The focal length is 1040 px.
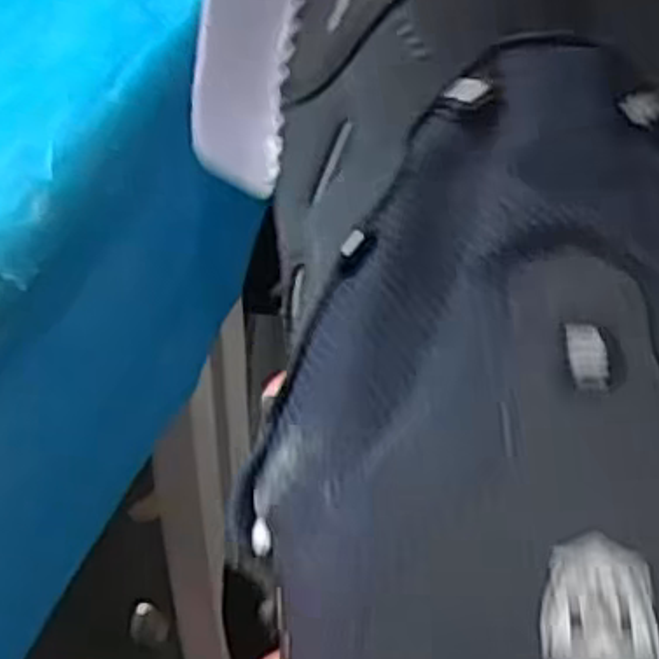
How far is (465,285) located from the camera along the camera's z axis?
20.0 cm

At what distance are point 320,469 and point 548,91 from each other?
97 millimetres

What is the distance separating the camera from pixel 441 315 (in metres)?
0.20

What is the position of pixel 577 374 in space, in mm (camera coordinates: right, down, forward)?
(43, 8, 176)

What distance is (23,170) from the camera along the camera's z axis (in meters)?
0.46

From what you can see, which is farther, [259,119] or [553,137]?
[259,119]

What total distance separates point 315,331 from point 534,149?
0.196 feet

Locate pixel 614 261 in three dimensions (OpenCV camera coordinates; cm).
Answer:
(5.6, -1.3, 20.1)

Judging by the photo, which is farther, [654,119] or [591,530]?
[654,119]

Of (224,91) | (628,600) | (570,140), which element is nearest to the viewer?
(628,600)

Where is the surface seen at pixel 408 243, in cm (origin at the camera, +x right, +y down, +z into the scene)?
(1.6, -1.7, 20.8)

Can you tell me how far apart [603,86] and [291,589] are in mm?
127

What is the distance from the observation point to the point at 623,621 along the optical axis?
0.15m

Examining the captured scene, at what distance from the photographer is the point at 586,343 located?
18.0 centimetres

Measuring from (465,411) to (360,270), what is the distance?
0.141ft

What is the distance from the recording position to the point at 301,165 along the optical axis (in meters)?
0.26

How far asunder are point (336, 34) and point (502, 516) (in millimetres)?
131

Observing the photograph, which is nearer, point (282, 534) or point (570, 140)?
point (282, 534)

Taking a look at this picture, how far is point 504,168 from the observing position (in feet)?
0.70

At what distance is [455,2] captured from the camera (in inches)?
8.92

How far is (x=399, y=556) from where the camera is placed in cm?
16.2

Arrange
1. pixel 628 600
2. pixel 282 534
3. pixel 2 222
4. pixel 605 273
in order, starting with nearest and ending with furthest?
pixel 628 600, pixel 282 534, pixel 605 273, pixel 2 222

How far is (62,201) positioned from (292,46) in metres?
0.22
